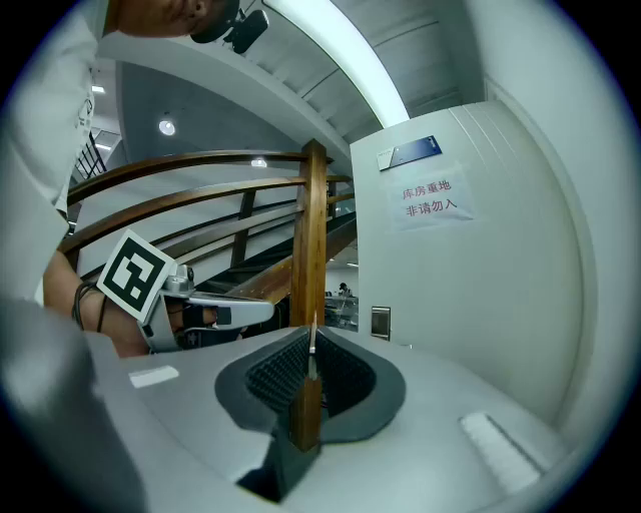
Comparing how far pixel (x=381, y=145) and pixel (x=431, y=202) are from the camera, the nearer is pixel (x=431, y=202).
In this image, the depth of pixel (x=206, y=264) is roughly 61.7 inches.
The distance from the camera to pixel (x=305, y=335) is 3.8 inches.
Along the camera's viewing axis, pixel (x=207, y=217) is 63.3 inches out.
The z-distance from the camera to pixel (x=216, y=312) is 5.2 inches.
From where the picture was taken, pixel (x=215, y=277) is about 59.9 inches away.
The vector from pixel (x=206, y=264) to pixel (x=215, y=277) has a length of 8.8 inches.
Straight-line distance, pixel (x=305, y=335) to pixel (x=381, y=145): 34.4 inches.
